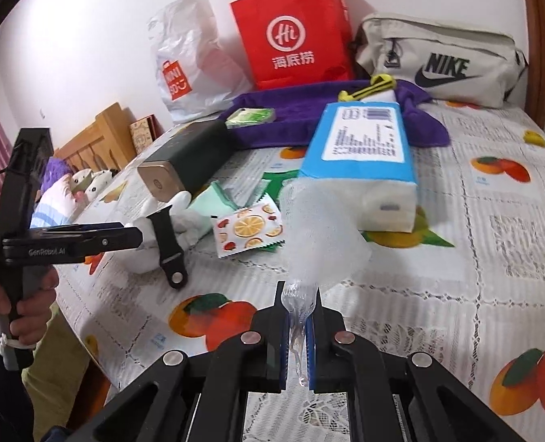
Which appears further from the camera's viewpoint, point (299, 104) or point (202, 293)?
point (299, 104)

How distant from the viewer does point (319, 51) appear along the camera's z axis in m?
0.421

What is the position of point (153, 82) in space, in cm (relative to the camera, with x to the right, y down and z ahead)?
(-46.7, -52.1, 76.5)

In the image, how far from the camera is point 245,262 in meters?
0.211

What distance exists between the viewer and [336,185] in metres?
0.174

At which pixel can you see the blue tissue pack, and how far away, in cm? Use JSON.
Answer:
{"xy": [365, 152], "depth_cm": 17.9}

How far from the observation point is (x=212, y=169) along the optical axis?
0.339 metres

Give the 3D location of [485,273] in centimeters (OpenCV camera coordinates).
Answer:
(15.6, 3.9, 13.1)

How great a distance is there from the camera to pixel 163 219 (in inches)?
9.57

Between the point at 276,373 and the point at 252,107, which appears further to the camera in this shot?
the point at 252,107

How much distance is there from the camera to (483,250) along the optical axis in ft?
0.475

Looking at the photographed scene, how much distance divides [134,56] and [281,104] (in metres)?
0.715

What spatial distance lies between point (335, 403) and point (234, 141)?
0.349 m

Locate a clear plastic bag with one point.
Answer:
(320, 233)

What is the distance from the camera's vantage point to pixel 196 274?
218 mm

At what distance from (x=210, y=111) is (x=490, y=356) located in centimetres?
66.6

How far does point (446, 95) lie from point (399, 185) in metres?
0.380

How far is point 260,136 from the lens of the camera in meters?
0.343

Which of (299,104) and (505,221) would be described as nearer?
(505,221)
